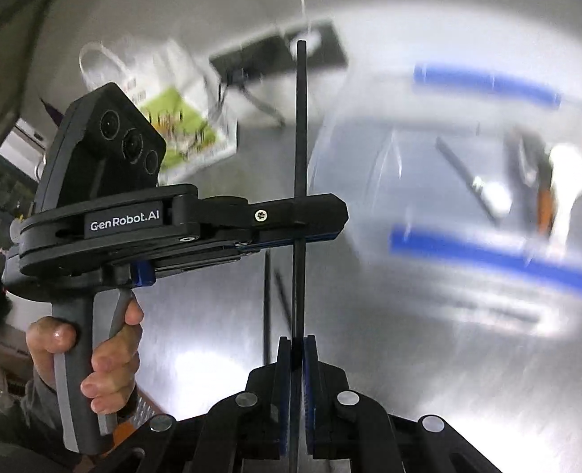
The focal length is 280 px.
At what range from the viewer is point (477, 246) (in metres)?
0.29

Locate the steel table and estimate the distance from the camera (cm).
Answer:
(473, 390), 21.4 cm

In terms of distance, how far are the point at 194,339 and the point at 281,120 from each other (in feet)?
1.53

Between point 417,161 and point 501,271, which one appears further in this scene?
point 417,161

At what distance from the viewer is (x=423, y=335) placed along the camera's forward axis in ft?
0.89

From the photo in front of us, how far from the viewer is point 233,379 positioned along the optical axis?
337mm

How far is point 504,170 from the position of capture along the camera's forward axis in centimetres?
31.6

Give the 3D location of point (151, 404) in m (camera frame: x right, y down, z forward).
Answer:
(-0.248, 0.286, 0.371)

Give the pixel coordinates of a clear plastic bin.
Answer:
(496, 247)

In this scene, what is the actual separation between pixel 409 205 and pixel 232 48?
0.42 meters

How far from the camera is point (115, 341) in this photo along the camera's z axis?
126 mm

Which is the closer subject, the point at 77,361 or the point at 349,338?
the point at 77,361

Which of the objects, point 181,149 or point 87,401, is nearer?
point 87,401

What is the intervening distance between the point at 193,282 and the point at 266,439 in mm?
426

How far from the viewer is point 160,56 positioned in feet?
1.30

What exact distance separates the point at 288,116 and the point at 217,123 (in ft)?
0.48

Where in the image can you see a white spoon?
(567, 176)

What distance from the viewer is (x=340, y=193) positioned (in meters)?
0.42

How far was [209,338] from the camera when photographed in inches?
15.19

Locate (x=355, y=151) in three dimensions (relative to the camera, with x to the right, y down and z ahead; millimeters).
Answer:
(109, -147, 450)
